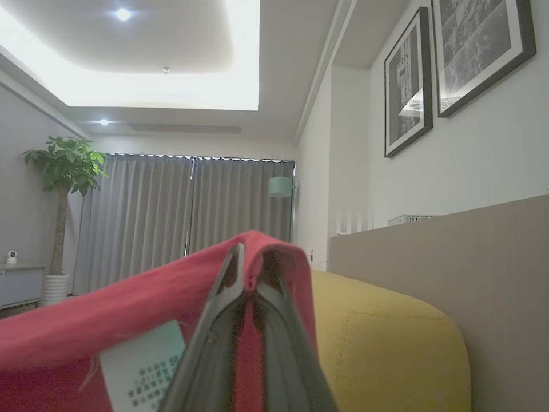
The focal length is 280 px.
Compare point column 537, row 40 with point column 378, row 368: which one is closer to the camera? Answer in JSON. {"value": "point column 378, row 368"}
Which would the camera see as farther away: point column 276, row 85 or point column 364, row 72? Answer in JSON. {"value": "point column 276, row 85"}
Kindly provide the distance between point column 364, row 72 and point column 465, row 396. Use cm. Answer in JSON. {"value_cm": 220}
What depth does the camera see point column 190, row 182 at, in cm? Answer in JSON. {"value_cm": 399}
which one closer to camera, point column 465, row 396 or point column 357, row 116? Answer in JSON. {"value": "point column 465, row 396"}
